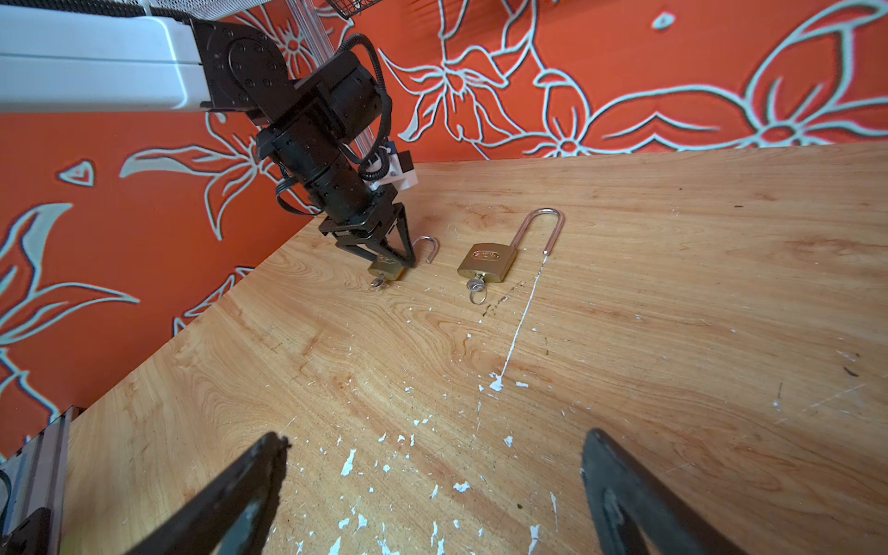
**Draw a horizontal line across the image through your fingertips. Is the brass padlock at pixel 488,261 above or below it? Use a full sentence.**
The brass padlock at pixel 488,261 appears above the fingertips in the image.

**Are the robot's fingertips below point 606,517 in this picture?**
No.

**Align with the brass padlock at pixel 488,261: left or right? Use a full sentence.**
To center on the brass padlock at pixel 488,261, the arm must translate right.

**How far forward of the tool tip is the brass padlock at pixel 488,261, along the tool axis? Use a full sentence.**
Moving straight along its axis, the tool tip reaches the level of the brass padlock at pixel 488,261 after 260 millimeters.

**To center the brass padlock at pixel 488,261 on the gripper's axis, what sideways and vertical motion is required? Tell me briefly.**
The gripper should go 67 millimeters right and 67 millimeters down.

